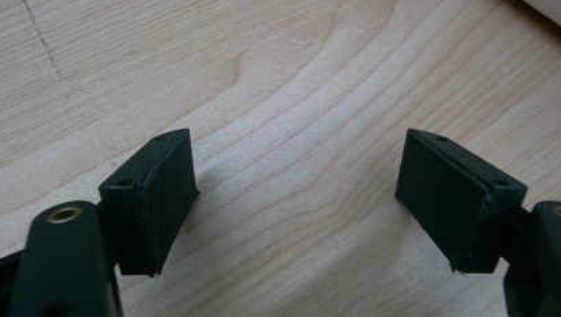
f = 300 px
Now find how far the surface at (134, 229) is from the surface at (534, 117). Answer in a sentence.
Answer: From the surface at (534, 117) to the surface at (134, 229) it is 5.9 inches.
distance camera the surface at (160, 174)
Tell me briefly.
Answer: The surface at (160, 174) sits 2.8 inches from the camera.
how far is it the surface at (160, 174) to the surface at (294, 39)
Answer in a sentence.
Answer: The direct distance between the surface at (160, 174) and the surface at (294, 39) works out to 3.6 inches.
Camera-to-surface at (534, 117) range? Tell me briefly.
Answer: The surface at (534, 117) is at a depth of 4.7 inches.
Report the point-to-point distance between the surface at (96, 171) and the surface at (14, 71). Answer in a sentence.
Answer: As the crow flies, the surface at (96, 171) to the surface at (14, 71) is 2.5 inches.
